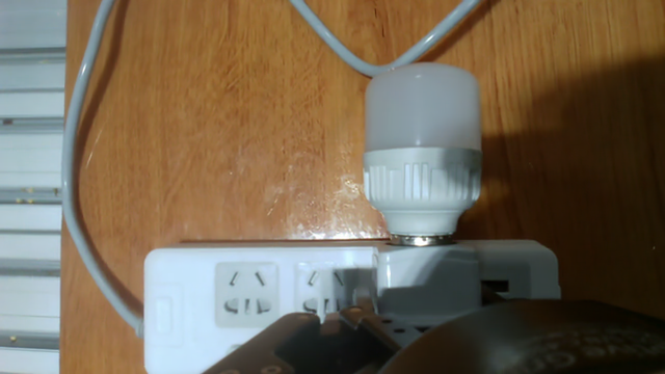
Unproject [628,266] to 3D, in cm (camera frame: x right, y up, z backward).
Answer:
(15.8, -4.2, -25.7)

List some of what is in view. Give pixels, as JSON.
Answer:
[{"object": "bulb holder", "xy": [426, 275]}]

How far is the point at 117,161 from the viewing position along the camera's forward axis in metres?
0.29

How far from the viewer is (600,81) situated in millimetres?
262

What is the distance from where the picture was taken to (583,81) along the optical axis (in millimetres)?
263

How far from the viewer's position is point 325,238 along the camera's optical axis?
27.6cm

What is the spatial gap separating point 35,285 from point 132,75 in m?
0.14

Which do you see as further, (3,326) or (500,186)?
(3,326)

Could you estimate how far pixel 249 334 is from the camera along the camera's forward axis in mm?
247

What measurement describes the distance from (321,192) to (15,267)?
0.20 meters

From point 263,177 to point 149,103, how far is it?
85 mm

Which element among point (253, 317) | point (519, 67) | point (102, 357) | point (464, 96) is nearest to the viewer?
point (464, 96)

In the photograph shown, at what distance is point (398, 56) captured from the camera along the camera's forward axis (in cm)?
27.4

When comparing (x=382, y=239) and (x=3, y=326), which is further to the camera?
(x=3, y=326)

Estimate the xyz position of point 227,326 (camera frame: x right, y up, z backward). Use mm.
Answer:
(-59, -72, -248)

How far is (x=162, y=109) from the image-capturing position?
289 millimetres

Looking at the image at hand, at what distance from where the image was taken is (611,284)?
25.8 cm

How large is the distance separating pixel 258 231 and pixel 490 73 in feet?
0.54
